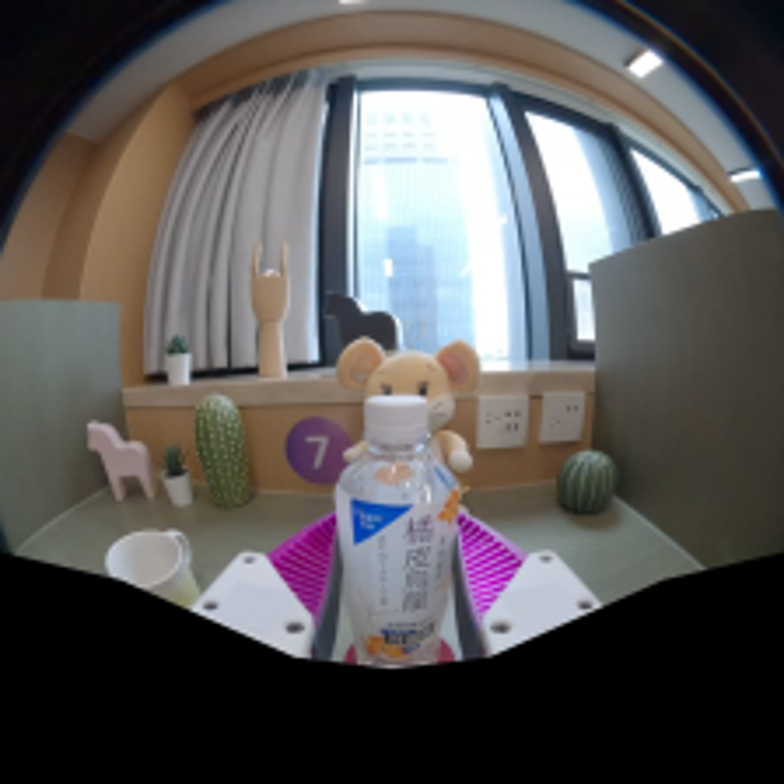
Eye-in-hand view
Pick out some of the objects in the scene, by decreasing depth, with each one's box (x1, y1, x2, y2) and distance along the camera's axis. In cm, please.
- gray curtain: [144, 70, 326, 374], 70.1 cm
- wooden hand model: [252, 245, 290, 378], 54.9 cm
- black horse figurine: [326, 294, 402, 350], 53.0 cm
- small potted plant: [164, 336, 192, 385], 49.1 cm
- white power socket: [476, 396, 528, 448], 47.3 cm
- white power socket: [539, 392, 584, 444], 47.2 cm
- tall green cactus: [196, 396, 252, 508], 40.6 cm
- mouse plush toy: [336, 340, 480, 472], 40.3 cm
- small potted plant: [161, 444, 192, 508], 40.2 cm

